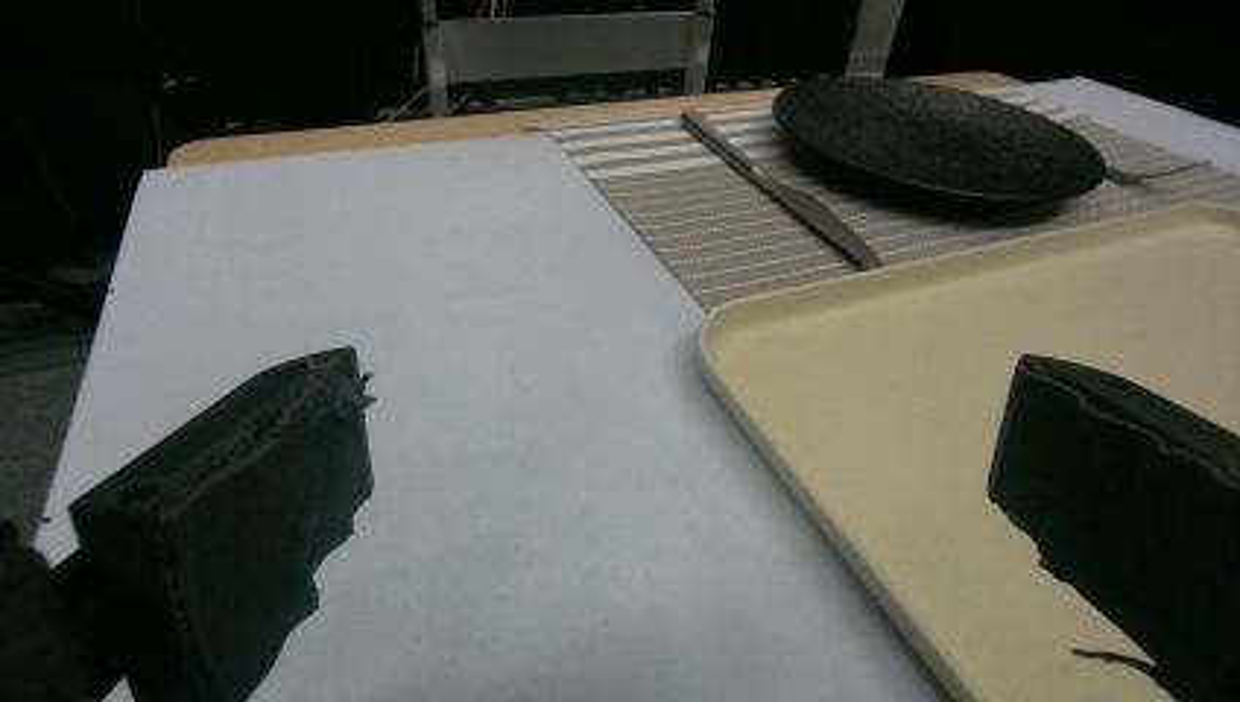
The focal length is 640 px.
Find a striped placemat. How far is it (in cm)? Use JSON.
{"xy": [738, 253], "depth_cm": 32.4}
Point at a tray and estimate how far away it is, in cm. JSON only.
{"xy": [858, 364], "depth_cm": 25.6}
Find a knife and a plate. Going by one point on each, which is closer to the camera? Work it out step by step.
Knife: pixel (808, 209), depth ≈ 35.8 cm
Plate: pixel (940, 138), depth ≈ 44.6 cm
Depths: 35.8 < 44.6
Closer to the camera: knife
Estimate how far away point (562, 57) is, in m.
1.740
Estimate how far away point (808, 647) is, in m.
0.169
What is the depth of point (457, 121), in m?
0.494
